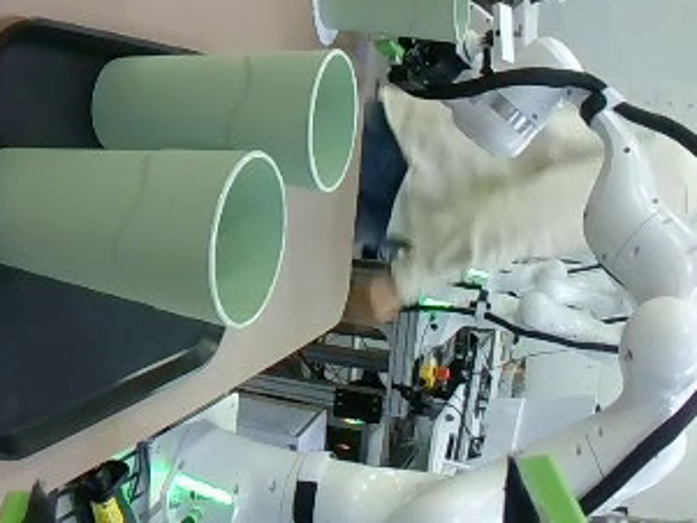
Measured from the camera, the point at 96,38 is 49.7 cm away.
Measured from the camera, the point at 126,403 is 59.2 cm away.
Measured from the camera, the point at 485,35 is 99.7 cm away.
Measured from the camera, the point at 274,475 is 99.9 cm away.
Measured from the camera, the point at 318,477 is 99.3 cm away.
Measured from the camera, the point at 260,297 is 43.1 cm away.
